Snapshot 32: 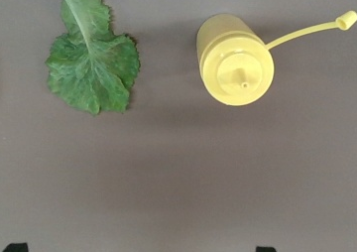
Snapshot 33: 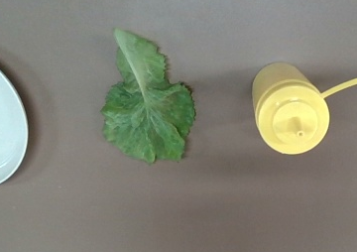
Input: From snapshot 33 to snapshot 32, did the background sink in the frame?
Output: No.
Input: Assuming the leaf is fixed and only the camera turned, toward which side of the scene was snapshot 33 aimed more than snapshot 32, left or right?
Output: Left.
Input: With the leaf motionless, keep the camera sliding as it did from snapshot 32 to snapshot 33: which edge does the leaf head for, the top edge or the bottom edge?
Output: The bottom edge.
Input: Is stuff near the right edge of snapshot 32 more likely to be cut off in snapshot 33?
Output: Yes.
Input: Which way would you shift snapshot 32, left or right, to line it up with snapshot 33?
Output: Right.
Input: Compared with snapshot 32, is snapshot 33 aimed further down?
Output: No.
